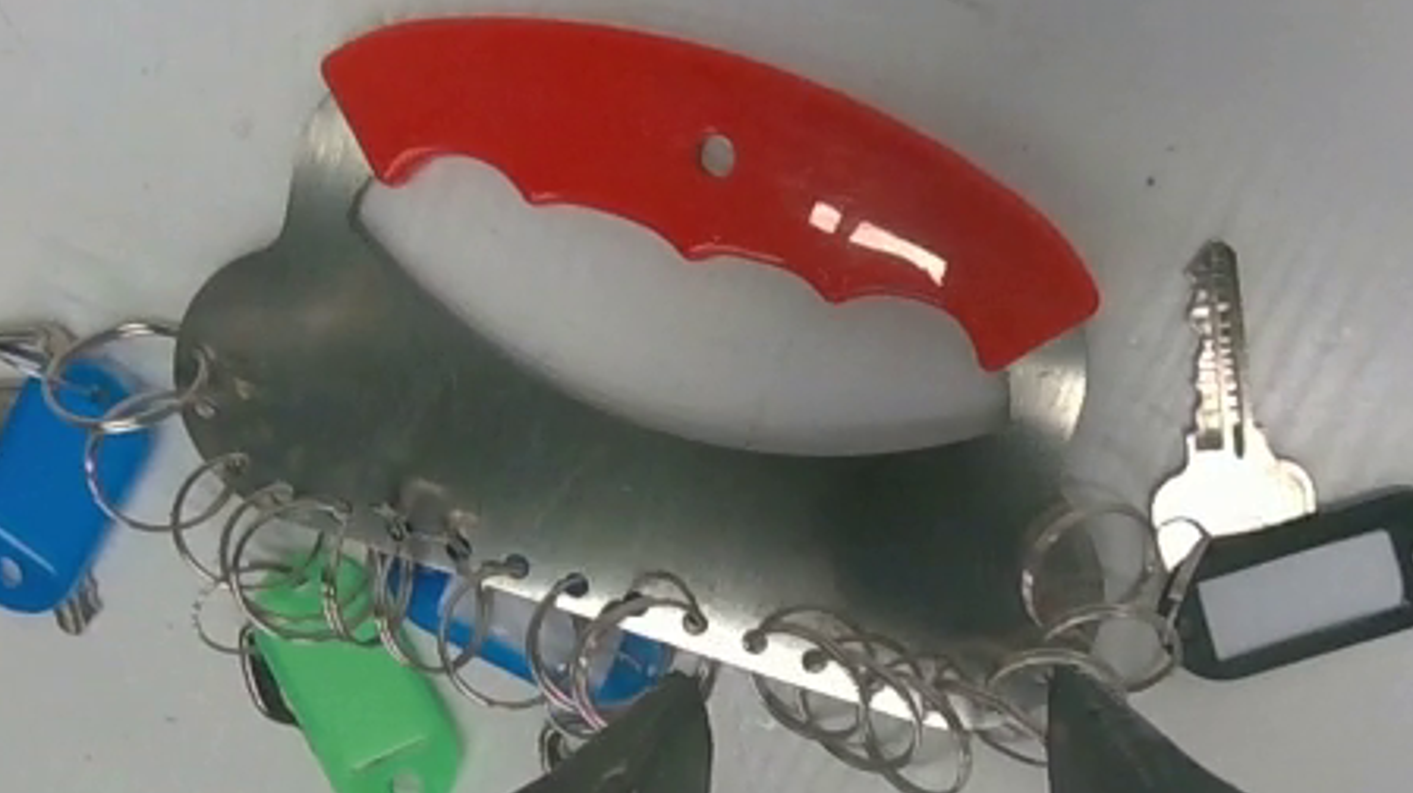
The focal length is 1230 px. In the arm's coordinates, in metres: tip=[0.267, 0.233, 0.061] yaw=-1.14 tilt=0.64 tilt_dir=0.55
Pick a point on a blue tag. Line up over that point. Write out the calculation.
Blue tag: pixel (33, 511)
Where the gripper would land: (907, 596)
Offset right in the image ~ -0.144 m
Offset up in the image ~ 0.013 m
Image right, in the arm's axes = (cos(yaw), sin(yaw)) = (cos(-1.14), sin(-1.14)) = (0.418, -0.909)
Image up, in the arm's axes = (-sin(yaw), cos(yaw)) = (0.909, 0.418)
Move = offset right * image right + offset up * image up = -0.144 * (0.418, -0.909) + 0.013 * (0.909, 0.418) = (-0.048, 0.136) m
New position = tip + move = (0.267, 0.233) + (-0.048, 0.136) = (0.219, 0.369) m
Distance to move = sqrt((-0.048)**2 + 0.136**2) = 0.144 m
Lined up to begin with (within 0.02 m)? 0.144 >= 0.02, so no
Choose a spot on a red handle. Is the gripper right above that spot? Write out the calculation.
Red handle: pixel (712, 146)
Where the gripper would land: (907, 596)
Offset right in the image ~ -0.028 m
Offset up in the image ~ 0.068 m
Image right, in the arm's axes = (cos(yaw), sin(yaw)) = (cos(-1.14), sin(-1.14)) = (0.418, -0.909)
Image up, in the arm's axes = (-sin(yaw), cos(yaw)) = (0.909, 0.418)
Move = offset right * image right + offset up * image up = -0.028 * (0.418, -0.909) + 0.068 * (0.909, 0.418) = (0.050, 0.054) m
New position = tip + move = (0.267, 0.233) + (0.050, 0.054) = (0.317, 0.287) m
Distance to move = sqrt(0.050**2 + 0.054**2) = 0.074 m
Lined up (within 0.02 m)? 0.074 >= 0.02, so no
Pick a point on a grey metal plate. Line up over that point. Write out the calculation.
Grey metal plate: pixel (826, 527)
Where the gripper would land: (907, 596)
Offset right in the image ~ -0.013 m
Offset up in the image ~ 0.012 m
Image right, in the arm's axes = (cos(yaw), sin(yaw)) = (cos(-1.14), sin(-1.14)) = (0.418, -0.909)
Image up, in the arm's axes = (-sin(yaw), cos(yaw)) = (0.909, 0.418)
Move = offset right * image right + offset up * image up = -0.013 * (0.418, -0.909) + 0.012 * (0.909, 0.418) = (0.005, 0.017) m
New position = tip + move = (0.267, 0.233) + (0.005, 0.017) = (0.272, 0.250) m
Distance to move = sqrt(0.005**2 + 0.017**2) = 0.018 m
Lined up to begin with (within 0.02 m)? 0.018 < 0.02, so yes
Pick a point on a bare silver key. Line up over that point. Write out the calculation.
Bare silver key: pixel (1232, 416)
Where the gripper would land: (907, 596)
Offset right in the image ~ 0.049 m
Offset up in the image ~ 0.029 m
Image right, in the arm's axes = (cos(yaw), sin(yaw)) = (cos(-1.14), sin(-1.14)) = (0.418, -0.909)
Image up, in the arm's axes = (-sin(yaw), cos(yaw)) = (0.909, 0.418)
Move = offset right * image right + offset up * image up = 0.049 * (0.418, -0.909) + 0.029 * (0.909, 0.418) = (0.047, -0.032) m
New position = tip + move = (0.267, 0.233) + (0.047, -0.032) = (0.314, 0.201) m
Distance to move = sqrt(0.047**2 + (-0.032)**2) = 0.057 m
Lined up to begin with (within 0.02 m)? 0.057 >= 0.02, so no
